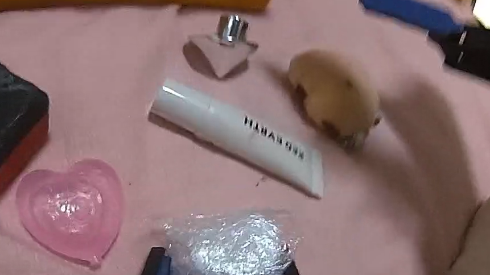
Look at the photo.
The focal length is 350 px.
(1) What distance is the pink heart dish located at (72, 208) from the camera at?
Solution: 11.4 cm
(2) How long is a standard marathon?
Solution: A standard marathon is about 42.2 kilometres long.
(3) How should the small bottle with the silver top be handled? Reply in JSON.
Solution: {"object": "small bottle with silver top", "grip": "gentle, around the body", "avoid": "squeezing hard or dropping it"}
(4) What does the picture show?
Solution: Several small items, including a white tube, a pink heart-shaped object, a small bottle and a rounded beige object, lie on a pink surface.
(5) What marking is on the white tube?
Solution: Dark printed lettering
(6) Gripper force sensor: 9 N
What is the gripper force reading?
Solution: The gripper force sensor reads 9 N.
